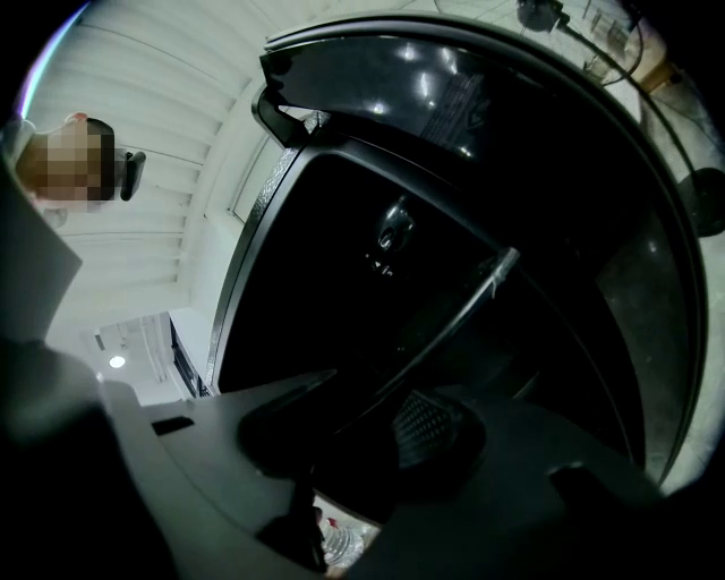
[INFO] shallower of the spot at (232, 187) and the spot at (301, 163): spot at (301, 163)
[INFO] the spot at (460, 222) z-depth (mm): 82
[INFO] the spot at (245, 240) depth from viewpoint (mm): 124
